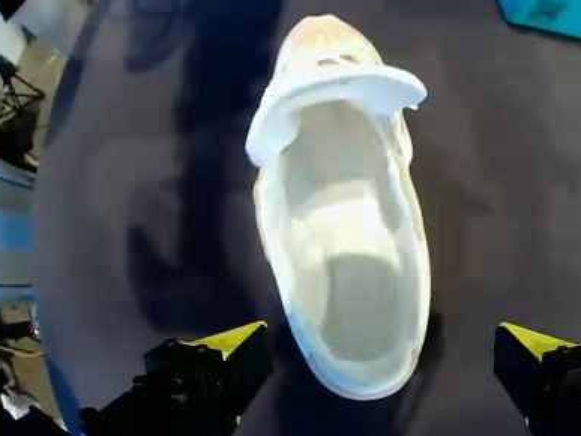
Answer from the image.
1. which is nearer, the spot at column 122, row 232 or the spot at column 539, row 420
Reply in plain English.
Closer: the spot at column 539, row 420
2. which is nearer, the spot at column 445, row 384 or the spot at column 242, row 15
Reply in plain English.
Closer: the spot at column 445, row 384
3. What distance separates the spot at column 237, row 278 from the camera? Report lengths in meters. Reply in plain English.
I'd estimate 0.270 metres.
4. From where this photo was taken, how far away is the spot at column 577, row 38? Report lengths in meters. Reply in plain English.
Its depth is about 0.224 metres.
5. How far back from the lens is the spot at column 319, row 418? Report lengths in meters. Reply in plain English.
Its depth is about 0.241 metres.
